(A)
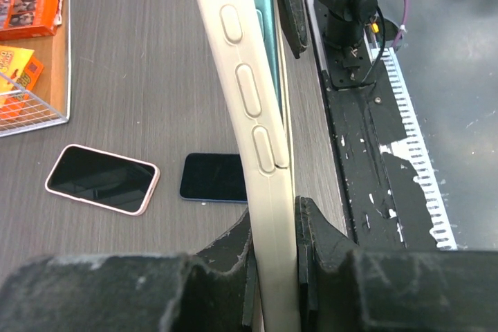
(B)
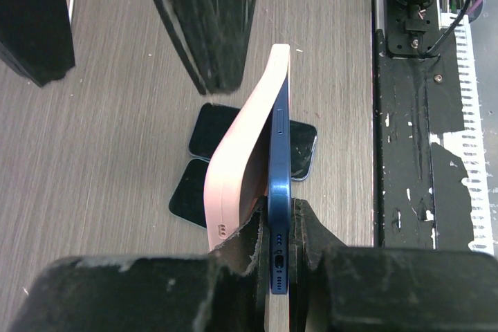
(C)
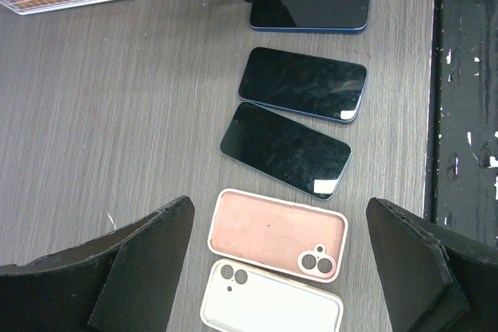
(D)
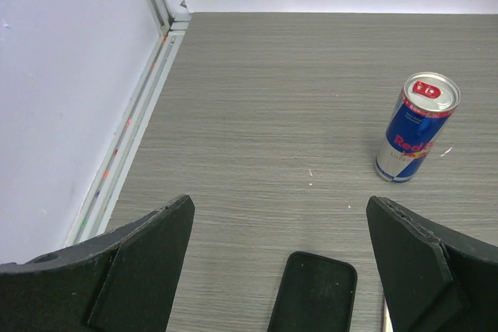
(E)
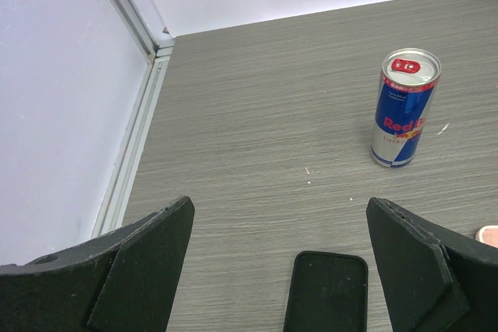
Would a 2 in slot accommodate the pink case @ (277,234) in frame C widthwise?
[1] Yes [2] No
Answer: 2
